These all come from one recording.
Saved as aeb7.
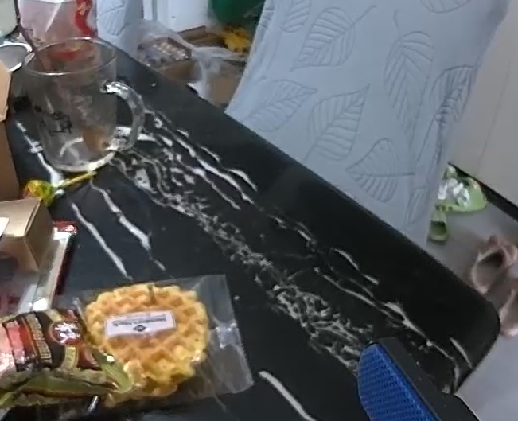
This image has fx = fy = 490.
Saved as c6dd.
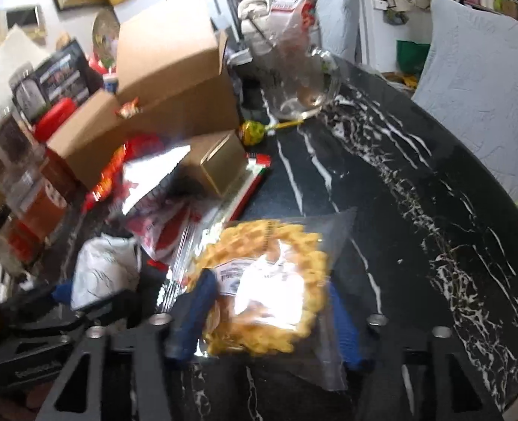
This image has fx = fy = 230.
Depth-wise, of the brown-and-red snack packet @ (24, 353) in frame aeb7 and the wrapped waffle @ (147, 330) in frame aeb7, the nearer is the brown-and-red snack packet.
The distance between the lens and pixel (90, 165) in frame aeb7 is 443 mm.
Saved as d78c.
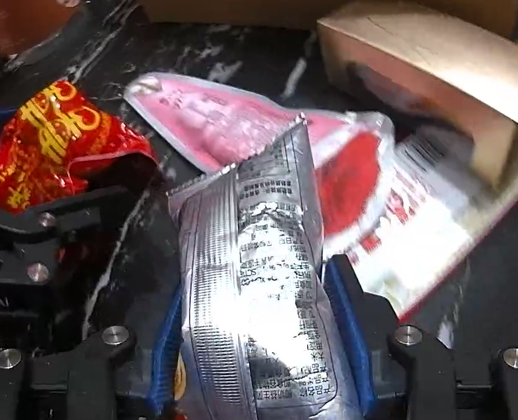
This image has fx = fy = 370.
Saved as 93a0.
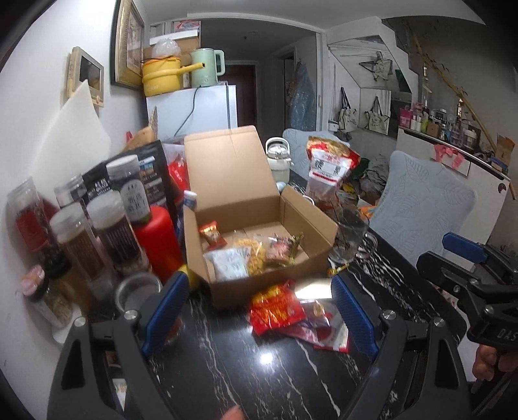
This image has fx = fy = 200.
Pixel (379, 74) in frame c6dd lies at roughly 1437 mm from the camera.
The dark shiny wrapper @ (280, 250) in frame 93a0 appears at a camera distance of 426 mm.
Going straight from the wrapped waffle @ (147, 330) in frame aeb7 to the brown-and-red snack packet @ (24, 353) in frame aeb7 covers 77 mm.
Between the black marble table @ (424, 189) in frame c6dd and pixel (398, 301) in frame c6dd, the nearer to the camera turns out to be pixel (398, 301) in frame c6dd.
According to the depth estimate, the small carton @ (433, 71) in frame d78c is 112 mm from the camera.
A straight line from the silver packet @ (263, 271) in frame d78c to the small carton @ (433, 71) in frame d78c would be 88 mm long.
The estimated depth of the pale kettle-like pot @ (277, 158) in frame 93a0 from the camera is 738 mm.
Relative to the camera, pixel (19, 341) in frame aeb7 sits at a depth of 227 mm.
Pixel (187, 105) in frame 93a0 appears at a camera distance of 904 mm.
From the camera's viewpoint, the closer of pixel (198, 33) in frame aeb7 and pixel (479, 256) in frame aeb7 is pixel (479, 256) in frame aeb7.
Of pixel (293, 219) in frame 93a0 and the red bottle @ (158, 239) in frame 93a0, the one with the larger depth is pixel (293, 219) in frame 93a0.
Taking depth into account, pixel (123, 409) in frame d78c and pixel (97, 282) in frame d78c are 93 mm apart.
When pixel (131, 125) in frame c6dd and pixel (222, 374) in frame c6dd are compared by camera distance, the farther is pixel (131, 125) in frame c6dd.
